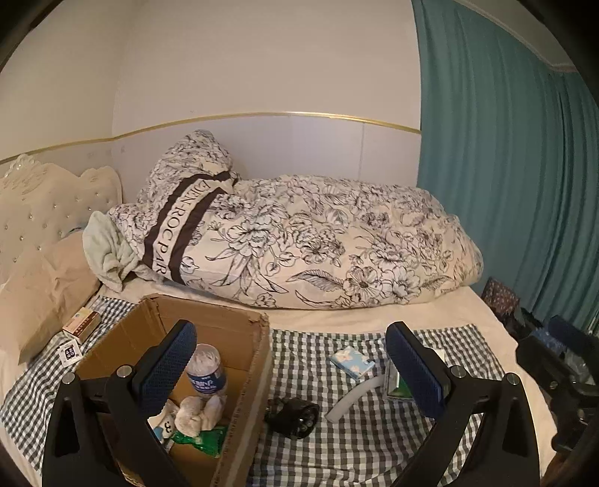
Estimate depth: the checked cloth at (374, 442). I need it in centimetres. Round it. 26 centimetres
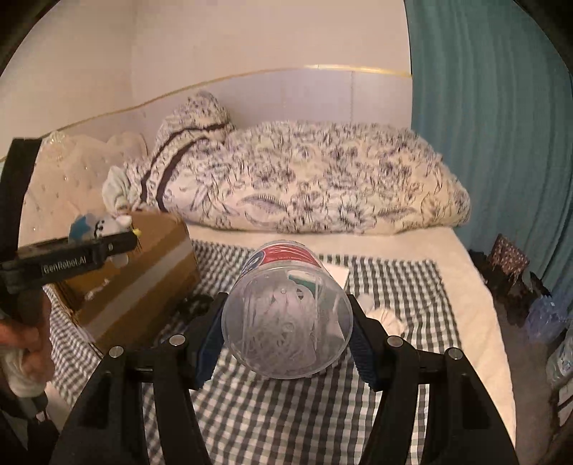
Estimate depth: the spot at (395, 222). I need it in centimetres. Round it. 54 centimetres
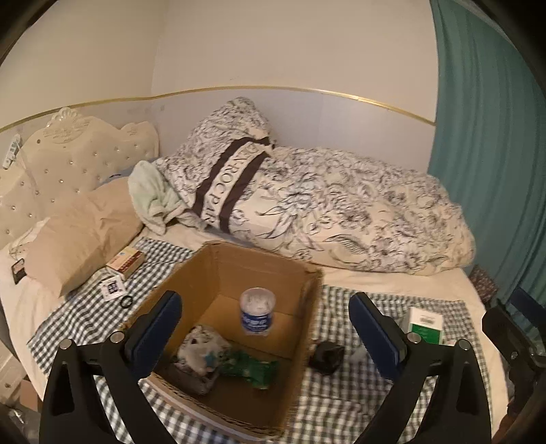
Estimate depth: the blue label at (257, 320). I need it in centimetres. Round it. 34 centimetres
